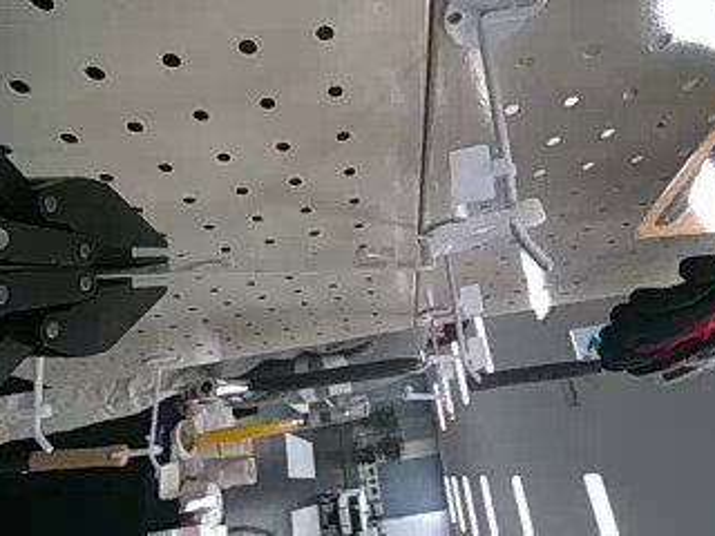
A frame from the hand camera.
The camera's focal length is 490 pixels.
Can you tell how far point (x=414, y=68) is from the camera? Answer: Approximately 19.9 centimeters.
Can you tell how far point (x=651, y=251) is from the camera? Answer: Approximately 41.9 centimeters.
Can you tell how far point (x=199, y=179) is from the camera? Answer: Approximately 24.6 centimeters.
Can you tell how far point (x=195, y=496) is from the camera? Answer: Approximately 131.0 centimeters.
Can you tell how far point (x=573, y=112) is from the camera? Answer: Approximately 23.6 centimeters.
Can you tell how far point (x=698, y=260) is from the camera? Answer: Approximately 26.1 centimeters.
